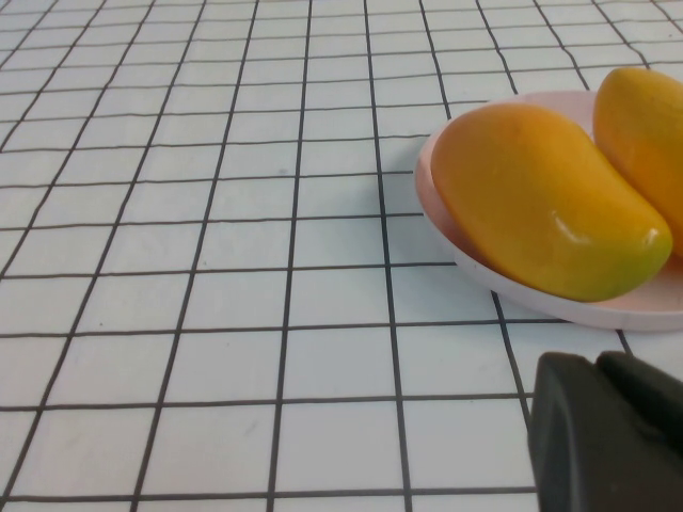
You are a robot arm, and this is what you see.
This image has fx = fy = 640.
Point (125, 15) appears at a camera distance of 58.3 cm.
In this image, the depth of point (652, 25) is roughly 51.0 cm.
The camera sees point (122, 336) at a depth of 29.5 cm.
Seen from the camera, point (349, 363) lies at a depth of 27.6 cm.
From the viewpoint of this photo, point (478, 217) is 28.2 cm away.
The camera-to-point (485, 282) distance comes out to 29.0 cm.
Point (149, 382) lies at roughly 27.5 cm from the camera.
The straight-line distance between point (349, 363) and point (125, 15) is 45.1 cm.
